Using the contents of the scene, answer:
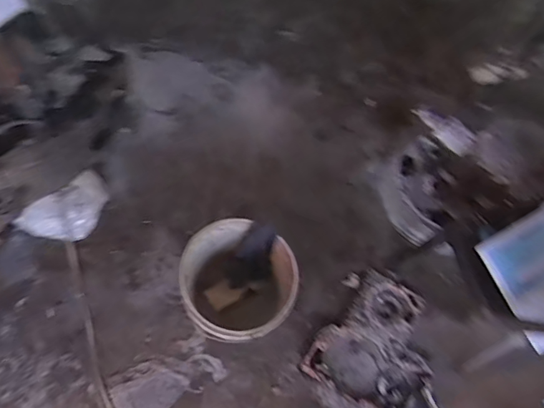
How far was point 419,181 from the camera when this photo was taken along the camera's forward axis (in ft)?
5.144

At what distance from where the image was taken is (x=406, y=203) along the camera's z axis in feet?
5.166

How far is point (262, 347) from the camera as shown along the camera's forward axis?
4.685 ft

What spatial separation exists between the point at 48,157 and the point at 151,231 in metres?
0.505

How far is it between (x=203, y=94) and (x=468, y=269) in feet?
4.033

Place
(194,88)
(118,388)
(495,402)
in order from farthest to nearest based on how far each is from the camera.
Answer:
(194,88), (495,402), (118,388)

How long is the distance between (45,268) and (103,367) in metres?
0.405

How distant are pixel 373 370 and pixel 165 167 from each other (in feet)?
3.260

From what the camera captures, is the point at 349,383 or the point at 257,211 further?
the point at 257,211

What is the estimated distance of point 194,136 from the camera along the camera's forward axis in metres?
1.685

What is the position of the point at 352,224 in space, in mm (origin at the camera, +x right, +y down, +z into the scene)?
(294, 74, 1682)

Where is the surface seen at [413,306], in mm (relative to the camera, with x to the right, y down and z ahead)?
(482, 346, 1558)

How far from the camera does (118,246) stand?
1533 mm

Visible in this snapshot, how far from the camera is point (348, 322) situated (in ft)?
4.924

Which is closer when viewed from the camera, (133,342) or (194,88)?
(133,342)

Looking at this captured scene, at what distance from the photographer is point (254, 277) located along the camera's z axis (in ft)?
4.630

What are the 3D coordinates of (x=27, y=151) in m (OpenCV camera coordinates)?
(-0.557, -0.119, 1.045)

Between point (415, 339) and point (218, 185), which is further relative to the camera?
point (218, 185)

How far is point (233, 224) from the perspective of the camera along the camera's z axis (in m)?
1.279

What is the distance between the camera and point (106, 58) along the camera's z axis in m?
1.312

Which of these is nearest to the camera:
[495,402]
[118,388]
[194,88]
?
[118,388]

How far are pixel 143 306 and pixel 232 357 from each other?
1.067 feet

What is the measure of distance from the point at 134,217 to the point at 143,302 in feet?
1.117
